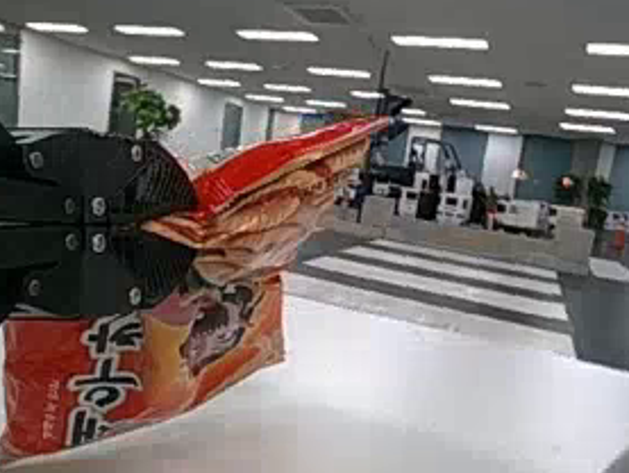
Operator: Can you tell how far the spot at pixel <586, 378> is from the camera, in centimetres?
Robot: 47.6
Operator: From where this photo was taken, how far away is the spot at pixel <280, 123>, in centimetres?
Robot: 996.5
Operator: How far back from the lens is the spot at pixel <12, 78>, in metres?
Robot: 8.291
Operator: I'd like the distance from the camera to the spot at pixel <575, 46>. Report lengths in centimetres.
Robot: 540.9
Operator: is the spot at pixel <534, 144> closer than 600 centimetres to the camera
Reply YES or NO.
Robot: NO
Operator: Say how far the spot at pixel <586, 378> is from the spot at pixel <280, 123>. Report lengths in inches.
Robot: 387.3
